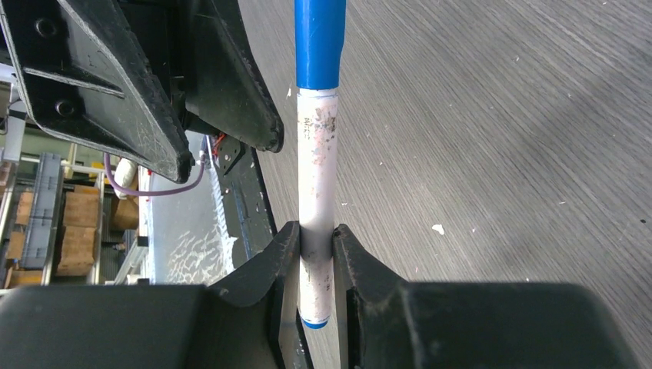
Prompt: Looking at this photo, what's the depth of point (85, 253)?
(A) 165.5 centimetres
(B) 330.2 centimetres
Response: B

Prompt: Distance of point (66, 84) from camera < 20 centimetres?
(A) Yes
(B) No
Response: A

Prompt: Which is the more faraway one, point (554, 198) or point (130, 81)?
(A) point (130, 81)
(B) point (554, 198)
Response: B

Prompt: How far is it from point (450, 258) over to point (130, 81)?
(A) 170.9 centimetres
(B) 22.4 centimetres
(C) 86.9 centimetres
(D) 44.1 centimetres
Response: B

